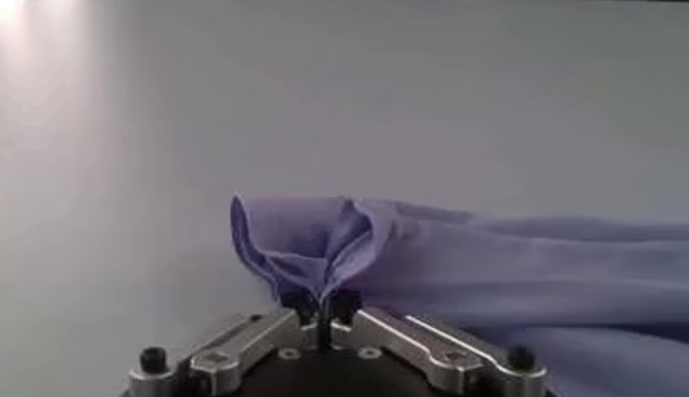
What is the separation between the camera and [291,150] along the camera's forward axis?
1.117 ft

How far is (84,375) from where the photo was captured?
0.204 m

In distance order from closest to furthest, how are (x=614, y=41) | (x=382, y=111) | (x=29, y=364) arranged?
(x=29, y=364)
(x=382, y=111)
(x=614, y=41)

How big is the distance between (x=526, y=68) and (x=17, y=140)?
38.3 cm

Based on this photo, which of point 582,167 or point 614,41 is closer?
point 582,167

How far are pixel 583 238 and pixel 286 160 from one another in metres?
0.163

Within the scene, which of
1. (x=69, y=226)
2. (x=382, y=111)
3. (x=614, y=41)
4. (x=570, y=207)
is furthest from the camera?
(x=614, y=41)

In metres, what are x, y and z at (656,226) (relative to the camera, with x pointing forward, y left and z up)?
(0.286, -0.149, -0.013)

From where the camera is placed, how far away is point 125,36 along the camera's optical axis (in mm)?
469

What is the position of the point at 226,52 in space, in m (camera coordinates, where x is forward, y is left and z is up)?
(0.451, 0.100, 0.122)

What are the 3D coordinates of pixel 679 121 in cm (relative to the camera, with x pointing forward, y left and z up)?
(40.1, -22.8, 5.3)

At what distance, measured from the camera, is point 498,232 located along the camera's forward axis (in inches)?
11.10

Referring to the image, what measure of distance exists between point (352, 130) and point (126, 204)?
151 mm

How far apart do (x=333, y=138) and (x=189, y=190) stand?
0.333 ft

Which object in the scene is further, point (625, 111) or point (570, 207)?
point (625, 111)

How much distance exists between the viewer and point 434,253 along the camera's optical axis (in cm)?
26.9

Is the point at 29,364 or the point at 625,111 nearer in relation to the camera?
the point at 29,364

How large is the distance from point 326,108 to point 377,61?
0.093m

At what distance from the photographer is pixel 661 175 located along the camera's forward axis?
0.342 metres

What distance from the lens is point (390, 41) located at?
49.4 cm

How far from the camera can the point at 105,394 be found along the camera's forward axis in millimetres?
199

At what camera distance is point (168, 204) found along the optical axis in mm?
290

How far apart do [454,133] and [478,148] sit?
0.021 metres
